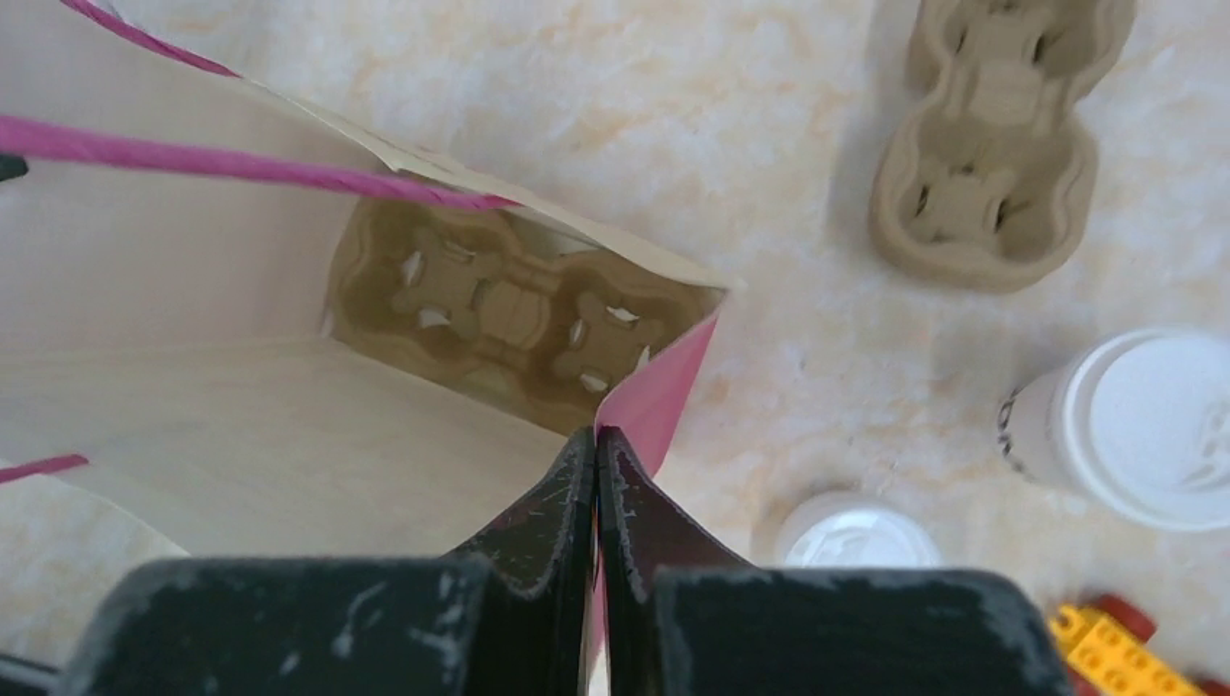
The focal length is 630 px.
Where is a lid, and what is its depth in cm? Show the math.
Pixel: (843, 532)
Edges: (782, 529), (924, 532)
Span in pixels = √((924 - 782)² + (532 - 529)²) = 142 px
Actual span ≈ 7.7 cm
Depth = focal length × actual span / span in pixels = 630 × 7.7 / 142 = 34.2 cm
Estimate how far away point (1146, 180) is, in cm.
39.3
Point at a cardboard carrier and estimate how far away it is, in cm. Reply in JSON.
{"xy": [463, 325], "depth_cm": 38.1}
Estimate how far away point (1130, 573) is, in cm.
36.2
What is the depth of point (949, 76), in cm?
34.9
